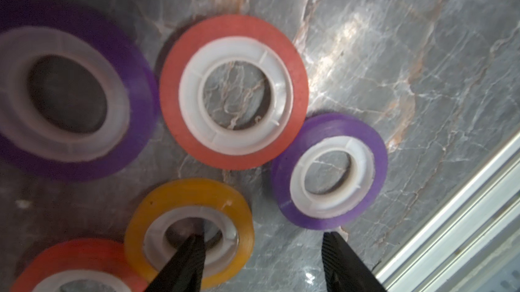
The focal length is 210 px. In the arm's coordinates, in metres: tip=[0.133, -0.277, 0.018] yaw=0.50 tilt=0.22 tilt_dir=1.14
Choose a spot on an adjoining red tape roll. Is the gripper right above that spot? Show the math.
Adjoining red tape roll: pixel (227, 38)
Spot straight below the gripper: (260, 225)
Gap right in the picture ~ -0.011 m
Gap up in the picture ~ 0.081 m
Picture right, in the arm's axes = (cos(yaw), sin(yaw)) = (cos(0.50), sin(0.50)) = (0.878, 0.479)
Picture up, in the arm's axes = (-sin(yaw), cos(yaw)) = (-0.479, 0.878)
Move = gap right * picture right + gap up * picture up = -0.011 * (0.878, 0.479) + 0.081 * (-0.479, 0.878) = (-0.048, 0.066) m
Goal = tip + move = (0.133, -0.277) + (-0.048, 0.066) = (0.085, -0.211) m
Distance to move = sqrt((-0.048)**2 + 0.066**2) = 0.082 m
Lined up (within 0.02 m)? 0.082 >= 0.02, so no
